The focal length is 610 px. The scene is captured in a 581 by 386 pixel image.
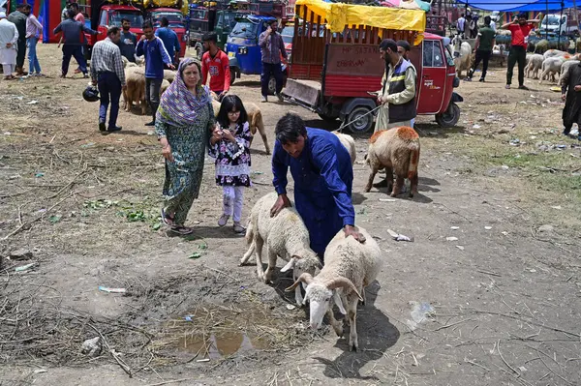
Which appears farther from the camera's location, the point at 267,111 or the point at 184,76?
the point at 267,111

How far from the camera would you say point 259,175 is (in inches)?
356

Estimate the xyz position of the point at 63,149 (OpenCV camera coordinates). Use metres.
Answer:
(-3.70, -0.71, 9.91)

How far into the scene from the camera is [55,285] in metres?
5.20

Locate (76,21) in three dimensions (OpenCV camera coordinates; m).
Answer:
(-6.14, -4.93, 17.48)

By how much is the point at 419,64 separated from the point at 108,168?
6416 millimetres

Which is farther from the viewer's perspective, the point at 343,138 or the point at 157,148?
the point at 157,148

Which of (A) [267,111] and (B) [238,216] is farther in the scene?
(A) [267,111]

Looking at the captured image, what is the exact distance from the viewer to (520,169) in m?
10.1

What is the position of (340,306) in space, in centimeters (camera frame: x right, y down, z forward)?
(35, 79, 423)

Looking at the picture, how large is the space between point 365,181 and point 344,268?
4781mm

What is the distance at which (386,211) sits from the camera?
7629 millimetres

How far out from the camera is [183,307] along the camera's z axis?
5070 millimetres

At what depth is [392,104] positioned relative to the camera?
340 inches

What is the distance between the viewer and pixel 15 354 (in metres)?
4.21

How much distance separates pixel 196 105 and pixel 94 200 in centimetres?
226

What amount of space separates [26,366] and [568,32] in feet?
104

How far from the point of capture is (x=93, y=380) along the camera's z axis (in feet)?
12.9

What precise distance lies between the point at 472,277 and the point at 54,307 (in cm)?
374

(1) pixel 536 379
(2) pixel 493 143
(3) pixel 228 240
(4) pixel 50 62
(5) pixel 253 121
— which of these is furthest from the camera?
(4) pixel 50 62

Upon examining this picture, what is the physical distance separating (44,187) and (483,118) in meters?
10.4

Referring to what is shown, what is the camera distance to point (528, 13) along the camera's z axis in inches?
1414

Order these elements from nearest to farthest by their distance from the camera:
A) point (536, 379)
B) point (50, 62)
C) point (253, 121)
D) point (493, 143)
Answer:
point (536, 379) → point (253, 121) → point (493, 143) → point (50, 62)
